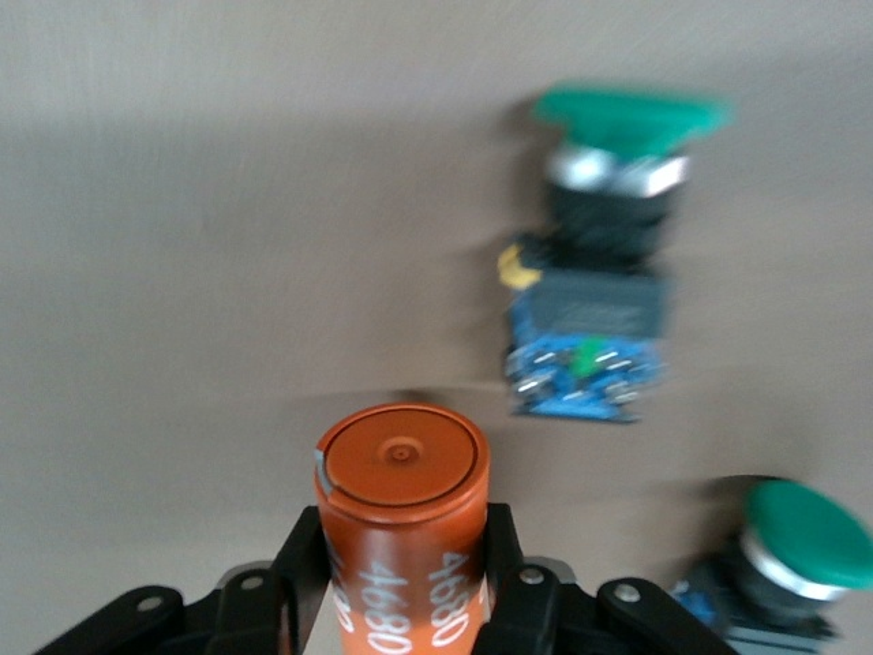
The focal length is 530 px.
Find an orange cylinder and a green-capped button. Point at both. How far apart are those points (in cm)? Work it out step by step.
Orange cylinder: pixel (401, 467), depth ≈ 12.9 cm
Green-capped button: pixel (810, 532), depth ≈ 15.9 cm
Gap across the image ≈ 12.5 cm
Depth gap = 15.9 - 12.9 = 3.0 cm
Total distance = √(gap across the image² + depth gap²) = √(12.5² + 3.0²) = 12.9 cm
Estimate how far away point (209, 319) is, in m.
0.157
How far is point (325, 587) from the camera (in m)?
0.151
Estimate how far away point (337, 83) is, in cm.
12.9
